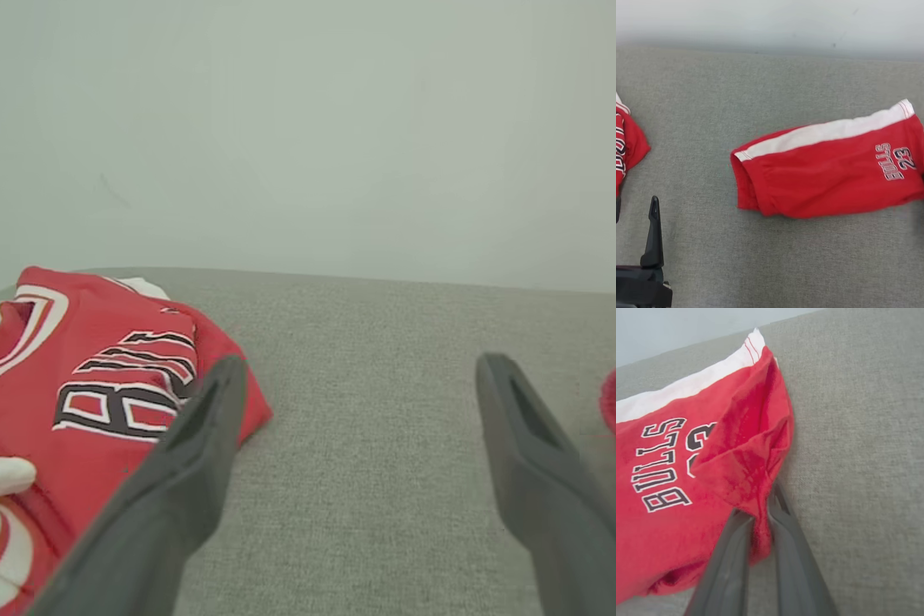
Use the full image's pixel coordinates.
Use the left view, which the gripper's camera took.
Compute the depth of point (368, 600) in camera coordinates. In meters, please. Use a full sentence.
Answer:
From the lens, point (368, 600) is about 0.19 meters away.
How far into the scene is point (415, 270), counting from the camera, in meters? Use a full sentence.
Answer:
Seen from the camera, point (415, 270) lies at a depth of 0.62 meters.
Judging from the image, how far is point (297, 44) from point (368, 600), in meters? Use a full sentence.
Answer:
distance from point (297, 44) to point (368, 600) is roughly 0.50 meters
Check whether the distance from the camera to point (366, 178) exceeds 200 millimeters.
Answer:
yes
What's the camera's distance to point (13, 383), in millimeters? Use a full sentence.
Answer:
Looking through the camera, point (13, 383) is about 276 millimeters away.
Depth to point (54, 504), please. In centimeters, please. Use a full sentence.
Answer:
From the lens, point (54, 504) is about 20 centimeters away.
